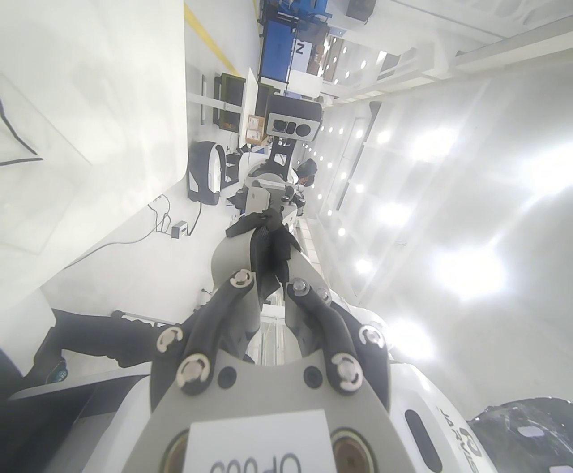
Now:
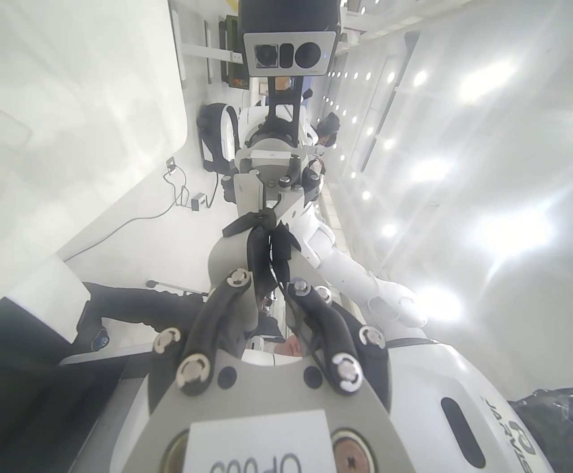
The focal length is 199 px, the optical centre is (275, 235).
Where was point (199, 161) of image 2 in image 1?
[184, 190]
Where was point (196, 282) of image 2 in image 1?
[168, 313]
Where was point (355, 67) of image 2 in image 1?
[330, 123]
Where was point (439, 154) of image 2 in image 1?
[402, 199]
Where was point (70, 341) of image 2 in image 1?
[24, 374]
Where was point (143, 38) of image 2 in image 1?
[164, 97]
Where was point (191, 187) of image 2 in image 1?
[173, 215]
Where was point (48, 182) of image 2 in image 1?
[77, 202]
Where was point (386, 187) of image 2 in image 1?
[359, 225]
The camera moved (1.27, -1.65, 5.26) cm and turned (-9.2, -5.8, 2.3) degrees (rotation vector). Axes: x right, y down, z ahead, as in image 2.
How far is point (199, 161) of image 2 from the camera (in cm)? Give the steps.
In image 1: (184, 190)
Lens distortion: small
Corrected for the turn = (184, 190) rotated by (9.2, 5.8, -2.3) degrees = (201, 161)
Disparity in x = 201 - 199 = 2 px, too small to triangulate
Depth by eye ≈ 215.3 cm
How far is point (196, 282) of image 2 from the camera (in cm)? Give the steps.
In image 1: (168, 313)
Lens distortion: small
Corrected for the turn = (168, 313) rotated by (9.2, 5.8, -2.3) degrees = (199, 279)
Disparity in x = 199 - 196 = 3 px, too small to triangulate
Depth by eye ≈ 241.8 cm
